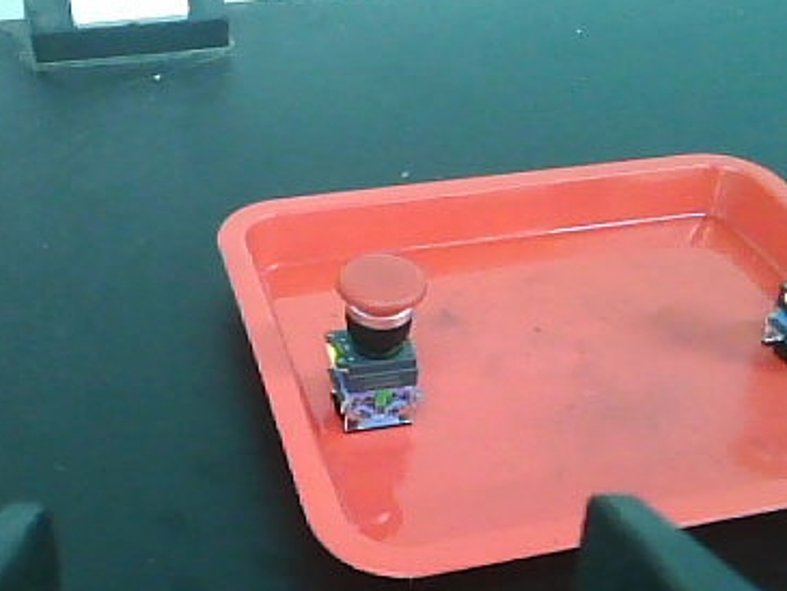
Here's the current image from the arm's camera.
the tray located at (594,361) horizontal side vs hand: Right.
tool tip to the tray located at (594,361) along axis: 15 inches.
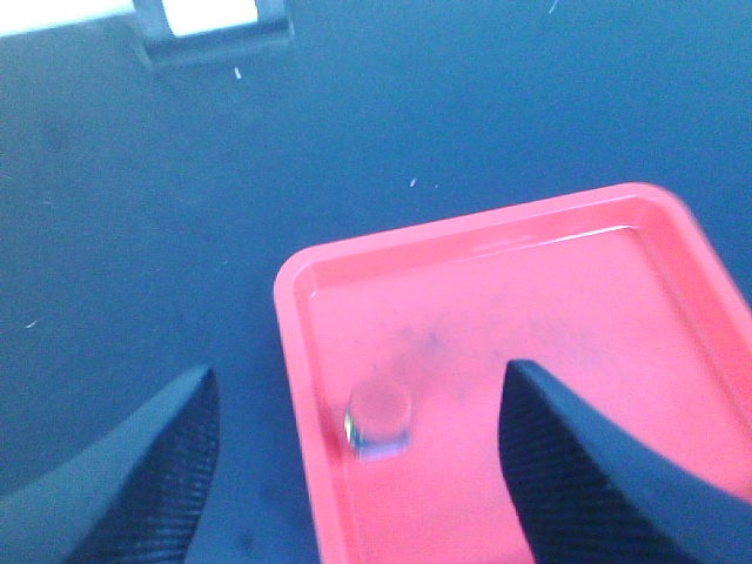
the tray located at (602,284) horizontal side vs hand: Right.
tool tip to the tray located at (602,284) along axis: 13 inches.
